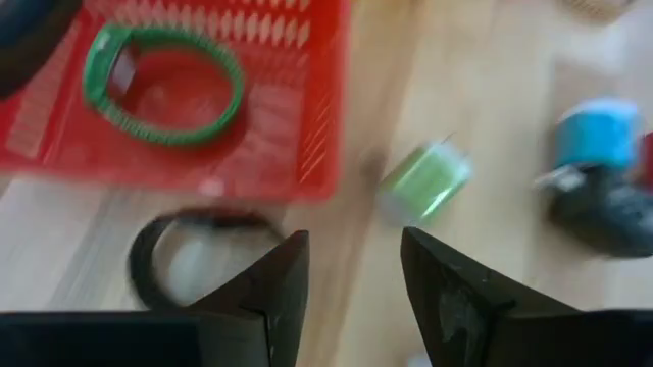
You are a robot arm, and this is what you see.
In image terms, is the red slotted plastic basket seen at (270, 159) left of the end effector? Reply YES or NO.
Answer: YES
Please tell me how far I should go up or down in the gripper's own frame to center on the red slotted plastic basket. Tell me briefly.
Answer: Should be 0.009 m up.
